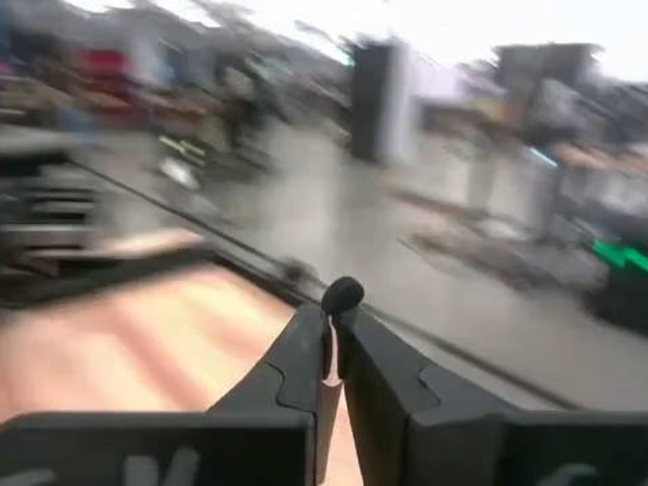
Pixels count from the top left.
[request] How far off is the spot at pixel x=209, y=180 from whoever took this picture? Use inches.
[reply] roughly 143.3 inches
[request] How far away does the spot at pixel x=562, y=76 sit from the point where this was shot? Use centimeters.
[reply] roughly 291.4 centimeters
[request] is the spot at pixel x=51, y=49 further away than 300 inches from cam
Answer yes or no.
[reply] no
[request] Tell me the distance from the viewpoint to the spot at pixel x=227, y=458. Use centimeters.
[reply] roughly 3.6 centimeters
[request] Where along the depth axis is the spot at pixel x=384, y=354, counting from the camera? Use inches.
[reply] roughly 3.1 inches
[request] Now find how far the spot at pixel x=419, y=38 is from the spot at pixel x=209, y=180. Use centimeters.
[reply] roughly 288.2 centimeters
